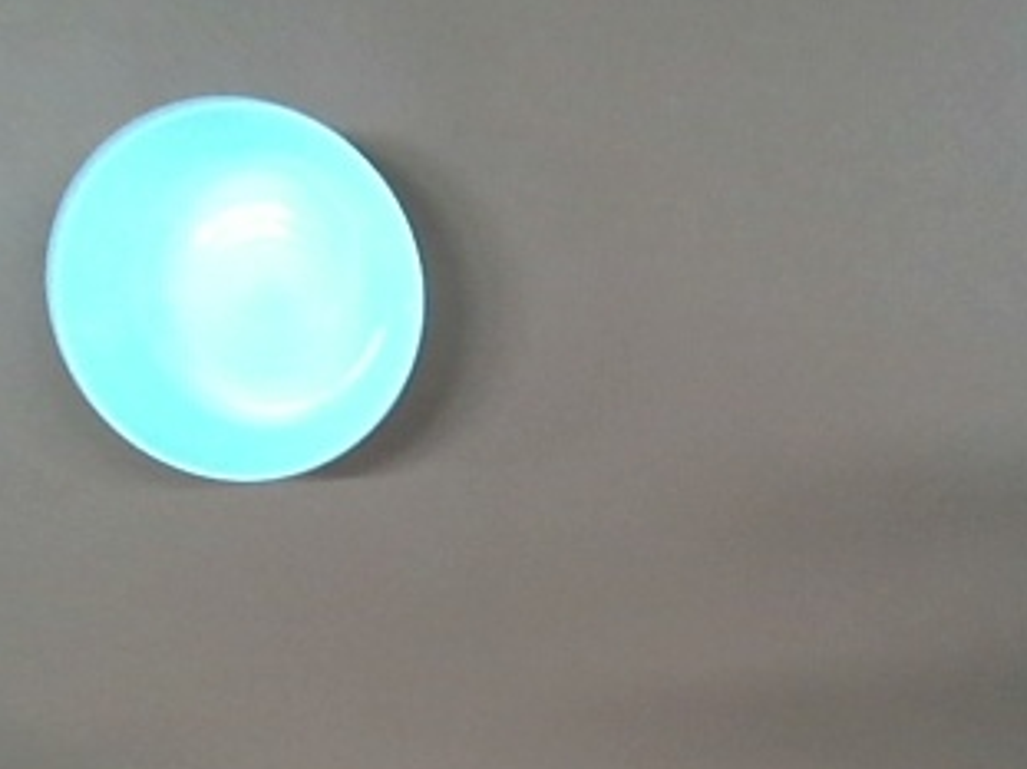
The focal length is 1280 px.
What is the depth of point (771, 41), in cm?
43.1
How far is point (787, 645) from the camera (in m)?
0.479
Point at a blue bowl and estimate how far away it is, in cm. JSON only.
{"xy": [236, 268], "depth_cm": 44.3}
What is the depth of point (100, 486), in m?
0.468
